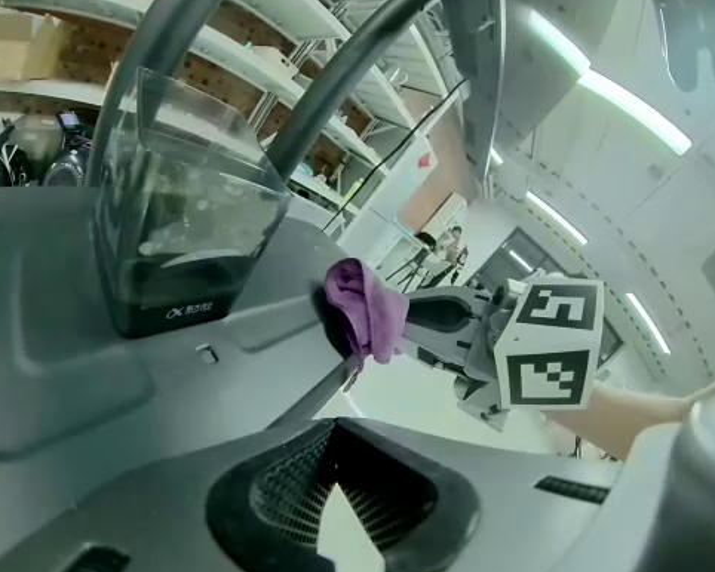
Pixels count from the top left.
Prompt: Guess how far the point at 233,451 is from the lens. Report lengths in centimetres. Reply in plain English.
Response: It's about 6.0 cm away.

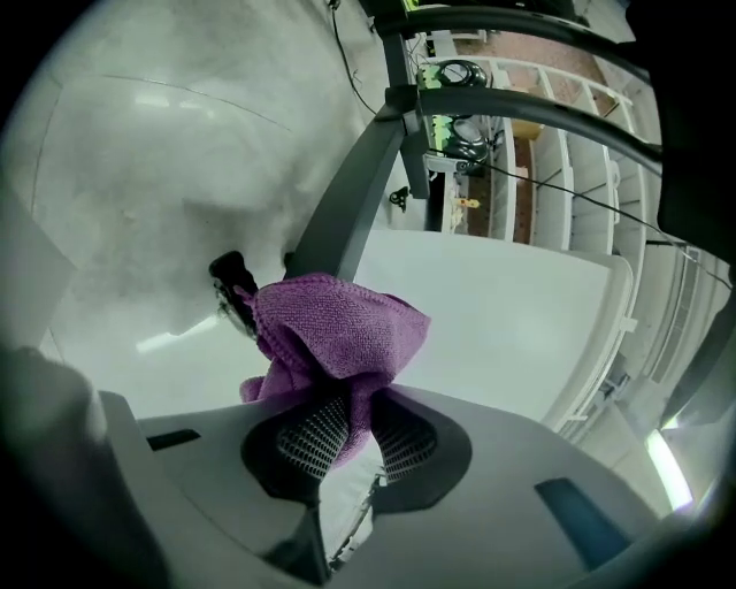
Prompt: Guess how far the purple cloth seen at 334,334 is from the lens. Report lengths in centimetres. Reply in plain English.
Response: It's about 8.4 cm away.

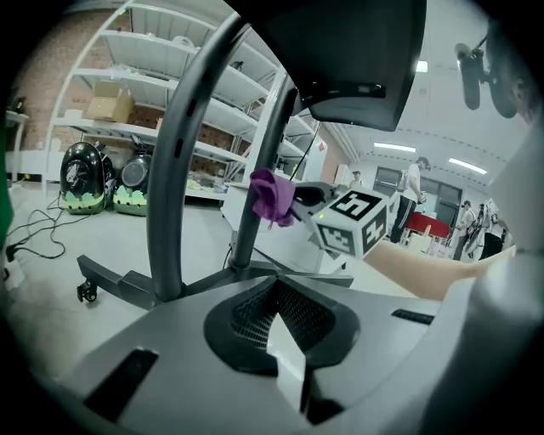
Prompt: Guess how far the point at 365,252 is from the lens. Report lengths in centimetres. Reply in plain English.
Response: It's about 13.7 cm away.

